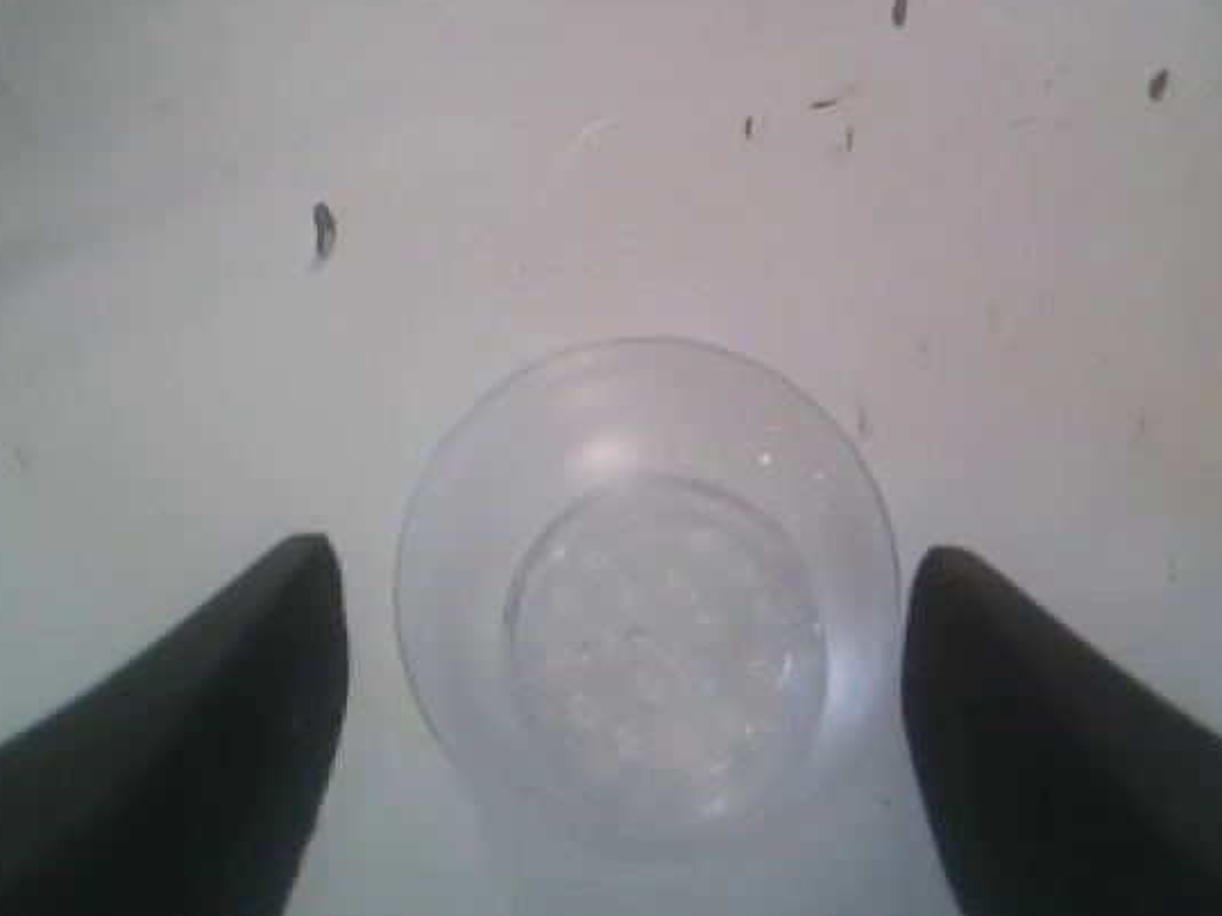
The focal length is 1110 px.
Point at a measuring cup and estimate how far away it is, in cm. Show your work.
Location: (645, 590)
Endpoints: (558, 825), (740, 356)
Size in pixels = sqrt((740 - 558)^2 + (825 - 356)^2) = 503 px
Physical size: about 9.2 cm
Distance from the camera = focal length * physical size / size in pixels = 1110 * 9.2 / 503 = 20.3 cm
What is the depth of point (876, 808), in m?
0.206
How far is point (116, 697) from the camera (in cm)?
8.3
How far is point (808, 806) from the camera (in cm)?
20.6
